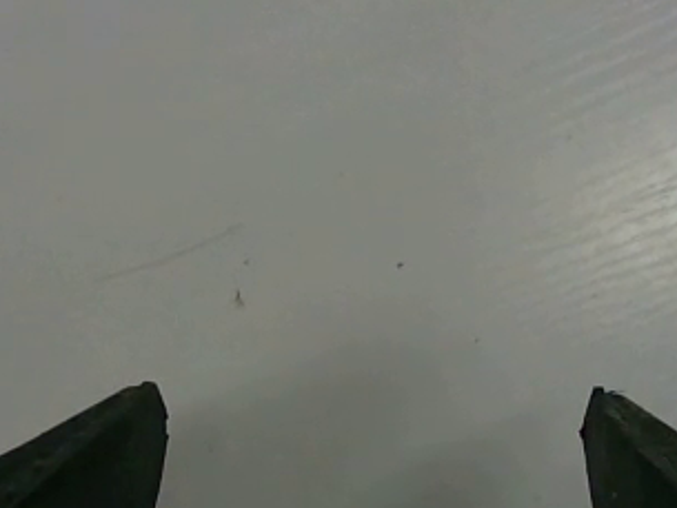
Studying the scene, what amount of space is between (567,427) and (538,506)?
0.066 ft

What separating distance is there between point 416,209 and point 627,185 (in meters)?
0.05

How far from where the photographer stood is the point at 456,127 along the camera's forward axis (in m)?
0.21

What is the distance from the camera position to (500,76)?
21.1 centimetres

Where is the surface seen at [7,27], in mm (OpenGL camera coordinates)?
(-85, 59, -236)

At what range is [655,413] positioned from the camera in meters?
0.20

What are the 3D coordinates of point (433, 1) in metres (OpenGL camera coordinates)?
(0.024, 0.062, -0.216)

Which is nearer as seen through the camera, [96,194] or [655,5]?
[655,5]

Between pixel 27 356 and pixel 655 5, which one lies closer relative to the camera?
pixel 655 5

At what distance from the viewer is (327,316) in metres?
0.21

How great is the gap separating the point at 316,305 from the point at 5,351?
8.2 centimetres

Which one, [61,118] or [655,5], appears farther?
[61,118]

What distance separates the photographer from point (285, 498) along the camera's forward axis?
21.2cm

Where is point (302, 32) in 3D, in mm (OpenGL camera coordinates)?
(-8, 55, -221)

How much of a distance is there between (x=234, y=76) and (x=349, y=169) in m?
0.04

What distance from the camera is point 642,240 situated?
201 millimetres

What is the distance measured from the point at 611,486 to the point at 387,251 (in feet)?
0.32

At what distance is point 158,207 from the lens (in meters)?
0.22

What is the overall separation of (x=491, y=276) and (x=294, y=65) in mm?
72

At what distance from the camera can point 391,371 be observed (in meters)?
0.21

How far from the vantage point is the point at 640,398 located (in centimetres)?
19.8
